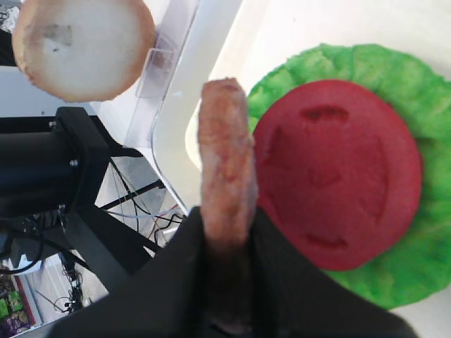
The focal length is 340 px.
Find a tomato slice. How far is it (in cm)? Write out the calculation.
Position in the image: (337, 155)
Edge pixels: (279, 100), (396, 242)
Size in the image = √((396 − 279)² + (242 − 100)²) = 184 px
Physical size ≈ 7.9 cm
Depth = focal length × physical size ÷ size in the image = 340 × 7.9 ÷ 184 = 14.6 cm
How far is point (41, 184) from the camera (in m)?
0.391
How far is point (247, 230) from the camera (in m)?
0.099
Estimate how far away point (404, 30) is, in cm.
15.1
